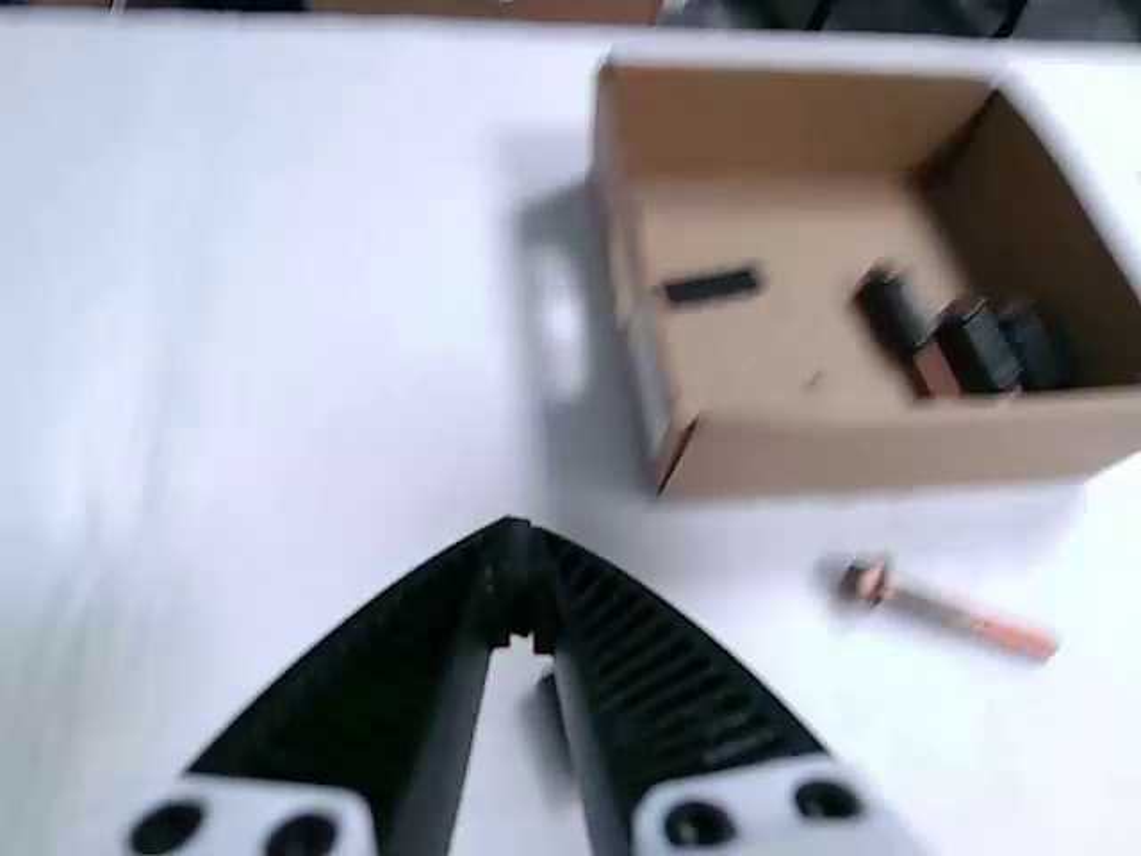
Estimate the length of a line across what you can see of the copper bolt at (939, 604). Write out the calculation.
Physical size ~ 7.9 cm
Opposite edges: (845, 574), (1058, 644)
Size in the image = sqrt((1058 - 845)**2 + (644 - 574)**2) = 224 px
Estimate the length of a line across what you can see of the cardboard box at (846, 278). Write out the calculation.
Physical size ~ 20.1 cm
Opposite edges: (612, 278), (1125, 278)
Size in the image = 1125 - 612 = 513 px
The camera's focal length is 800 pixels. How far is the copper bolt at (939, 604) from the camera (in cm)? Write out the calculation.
Depth = focal length * physical size / size in the image = 800 * 7.9 / 224 = 28.2 cm
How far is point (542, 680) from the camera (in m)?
0.267
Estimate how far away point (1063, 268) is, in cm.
34.3
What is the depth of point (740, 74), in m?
0.355
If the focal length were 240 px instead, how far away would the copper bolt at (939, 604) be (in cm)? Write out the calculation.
Depth = focal length * physical size / size in the image = 240 * 7.9 / 224 = 8.5 cm
